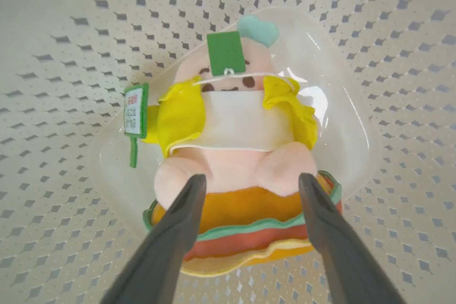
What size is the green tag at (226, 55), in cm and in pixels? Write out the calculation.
Physical size ≈ 2.6 cm
Endpoints: (223, 32), (228, 70)
Size in pixels = √((228 - 223)² + (70 - 32)²) = 38 px
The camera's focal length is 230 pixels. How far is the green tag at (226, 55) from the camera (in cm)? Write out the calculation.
Distance from the camera = focal length · physical size / size in pixels = 230 · 2.6 / 38 = 15.7 cm
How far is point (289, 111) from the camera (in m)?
0.160
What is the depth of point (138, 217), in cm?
24.6
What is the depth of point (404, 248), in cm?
15.8
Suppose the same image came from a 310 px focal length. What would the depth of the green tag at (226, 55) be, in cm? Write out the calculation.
Distance from the camera = focal length · physical size / size in pixels = 310 · 2.6 / 38 = 21.2 cm
